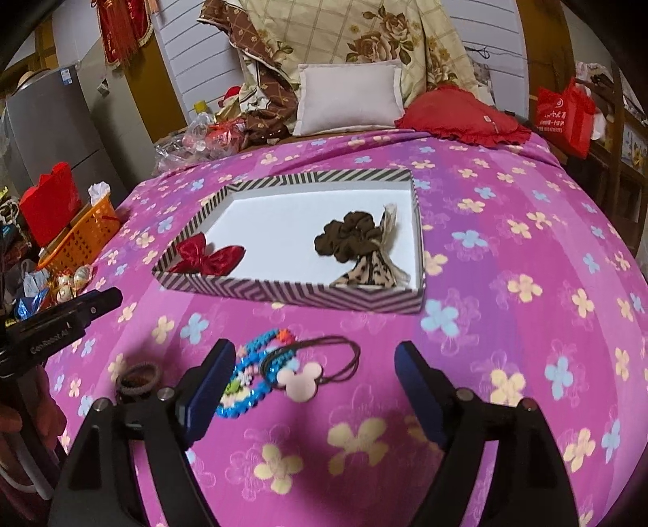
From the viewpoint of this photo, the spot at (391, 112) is 67.8 cm away.
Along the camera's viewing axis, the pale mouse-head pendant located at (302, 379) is 18.2 cm out.
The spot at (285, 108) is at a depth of 78.6 cm.
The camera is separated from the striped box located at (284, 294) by 23.0 cm.
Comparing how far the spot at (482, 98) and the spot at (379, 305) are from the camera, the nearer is the spot at (379, 305).
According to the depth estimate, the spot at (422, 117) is 54.9 cm from the camera.
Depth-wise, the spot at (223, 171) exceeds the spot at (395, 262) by 37.4 cm.
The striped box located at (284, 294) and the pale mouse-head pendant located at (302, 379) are 8.2 cm apart.
